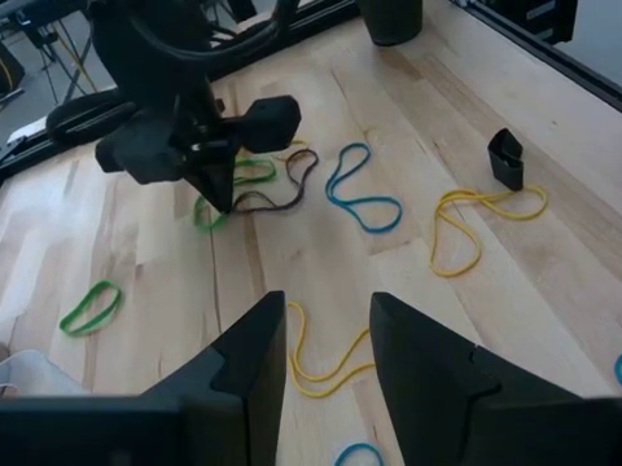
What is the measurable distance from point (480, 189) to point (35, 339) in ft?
1.418

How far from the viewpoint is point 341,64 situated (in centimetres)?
54.1

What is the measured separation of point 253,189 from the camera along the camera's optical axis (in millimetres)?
435

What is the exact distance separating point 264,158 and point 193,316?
19.4cm

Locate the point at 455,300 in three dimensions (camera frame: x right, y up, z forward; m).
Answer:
(0.098, -0.046, 0.289)

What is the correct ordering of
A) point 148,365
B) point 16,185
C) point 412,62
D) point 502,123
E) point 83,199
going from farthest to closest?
point 16,185 → point 83,199 → point 412,62 → point 502,123 → point 148,365

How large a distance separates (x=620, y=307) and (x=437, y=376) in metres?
0.247

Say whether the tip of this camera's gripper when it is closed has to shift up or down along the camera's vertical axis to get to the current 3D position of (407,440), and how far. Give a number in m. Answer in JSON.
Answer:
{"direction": "down", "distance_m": 0.021}

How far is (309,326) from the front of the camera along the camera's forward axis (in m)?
0.311

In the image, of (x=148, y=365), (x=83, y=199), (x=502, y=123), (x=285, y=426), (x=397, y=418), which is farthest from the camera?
(x=83, y=199)

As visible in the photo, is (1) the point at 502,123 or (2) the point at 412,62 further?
(2) the point at 412,62

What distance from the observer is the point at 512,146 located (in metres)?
0.345

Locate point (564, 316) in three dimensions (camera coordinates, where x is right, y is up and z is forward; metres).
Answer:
(0.154, -0.051, 0.260)

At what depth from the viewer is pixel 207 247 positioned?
0.400 meters

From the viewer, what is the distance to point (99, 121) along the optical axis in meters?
0.625

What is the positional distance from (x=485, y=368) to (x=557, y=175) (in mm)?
313

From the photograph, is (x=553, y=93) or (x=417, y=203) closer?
(x=417, y=203)

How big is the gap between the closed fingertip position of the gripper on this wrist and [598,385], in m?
0.204

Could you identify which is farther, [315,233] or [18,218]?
[18,218]

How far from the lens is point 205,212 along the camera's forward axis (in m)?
0.435

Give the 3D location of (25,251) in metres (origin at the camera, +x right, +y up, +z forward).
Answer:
(-0.356, -0.023, 0.502)

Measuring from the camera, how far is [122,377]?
0.334 m

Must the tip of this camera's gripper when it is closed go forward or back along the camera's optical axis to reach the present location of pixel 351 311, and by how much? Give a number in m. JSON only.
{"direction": "forward", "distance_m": 0.199}

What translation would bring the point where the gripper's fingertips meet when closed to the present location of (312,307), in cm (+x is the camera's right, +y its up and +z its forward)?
(-0.4, -3.7, 21.1)

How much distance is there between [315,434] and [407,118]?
12.16 inches

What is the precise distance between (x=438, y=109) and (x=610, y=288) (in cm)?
23.2

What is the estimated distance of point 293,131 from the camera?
34.7 cm
